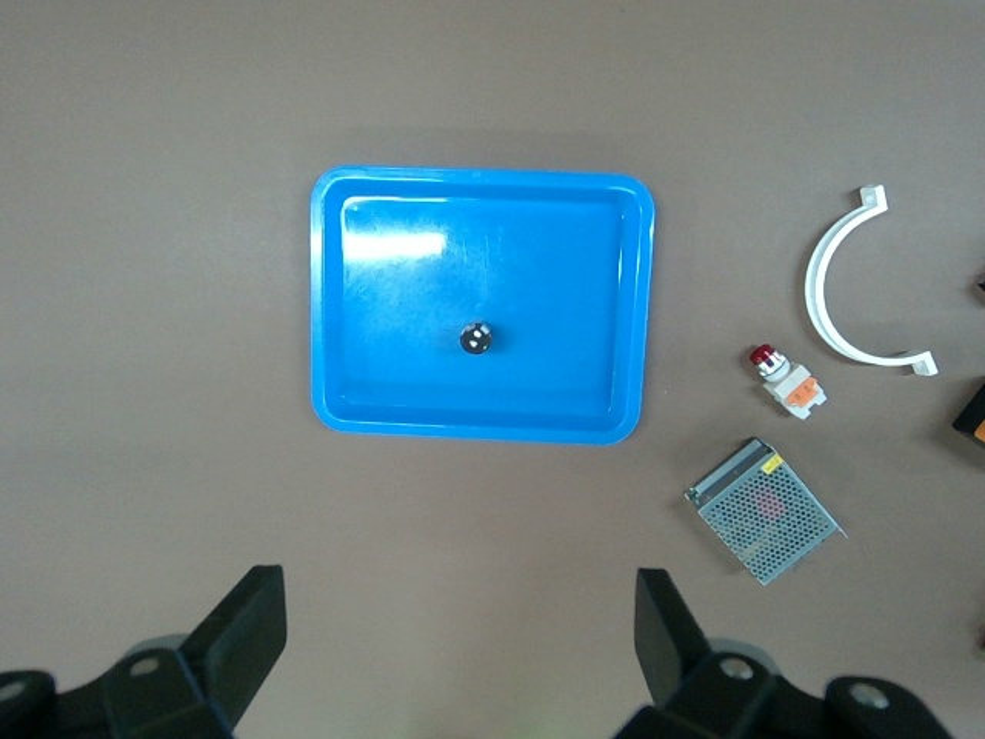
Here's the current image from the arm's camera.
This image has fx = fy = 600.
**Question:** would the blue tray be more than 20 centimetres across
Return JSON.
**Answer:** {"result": true}

